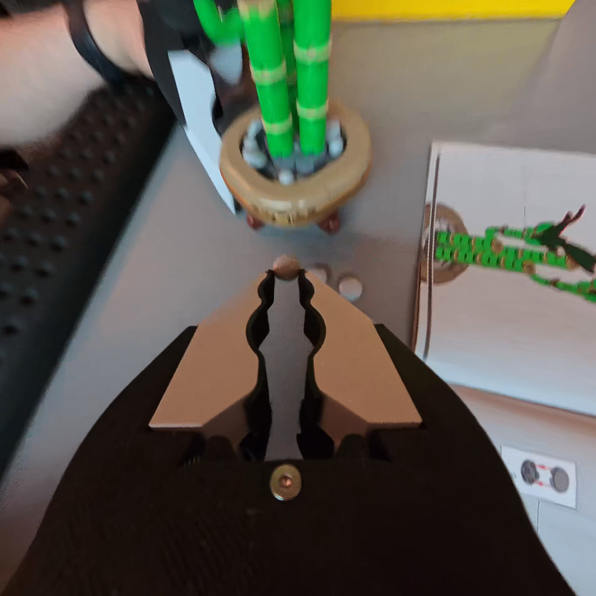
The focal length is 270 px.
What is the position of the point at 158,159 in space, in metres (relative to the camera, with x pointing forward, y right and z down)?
(0.252, -0.135, -0.134)

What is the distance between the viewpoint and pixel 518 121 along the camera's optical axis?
0.233 meters

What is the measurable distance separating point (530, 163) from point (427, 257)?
4.85 inches

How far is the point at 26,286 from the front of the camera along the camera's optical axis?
18.8 centimetres

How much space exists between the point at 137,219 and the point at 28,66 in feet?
0.605

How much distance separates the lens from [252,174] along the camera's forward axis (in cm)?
16.7

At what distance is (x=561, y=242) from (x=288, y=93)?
209 mm

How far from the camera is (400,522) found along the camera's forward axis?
0.046 metres

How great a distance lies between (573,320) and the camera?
6.74 inches

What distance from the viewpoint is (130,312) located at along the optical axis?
19.9 centimetres

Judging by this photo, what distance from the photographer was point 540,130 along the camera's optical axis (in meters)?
0.227

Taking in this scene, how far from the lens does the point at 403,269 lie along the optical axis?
0.195 meters

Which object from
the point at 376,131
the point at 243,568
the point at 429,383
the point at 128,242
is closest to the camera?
the point at 243,568

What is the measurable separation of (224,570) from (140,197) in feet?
0.893

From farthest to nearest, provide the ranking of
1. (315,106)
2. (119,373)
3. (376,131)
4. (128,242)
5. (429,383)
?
1. (376,131)
2. (128,242)
3. (119,373)
4. (315,106)
5. (429,383)

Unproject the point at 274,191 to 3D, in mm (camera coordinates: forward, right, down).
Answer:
(161, -15, -65)

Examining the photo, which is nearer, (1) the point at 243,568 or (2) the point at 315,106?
(1) the point at 243,568

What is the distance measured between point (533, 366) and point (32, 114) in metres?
0.484

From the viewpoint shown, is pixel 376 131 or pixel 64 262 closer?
pixel 64 262

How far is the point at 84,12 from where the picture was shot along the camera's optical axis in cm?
21.4

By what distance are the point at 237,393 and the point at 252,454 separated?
4.50 inches

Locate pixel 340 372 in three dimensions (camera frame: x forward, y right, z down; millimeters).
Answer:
(78, 12, 21)

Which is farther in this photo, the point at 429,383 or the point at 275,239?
the point at 275,239
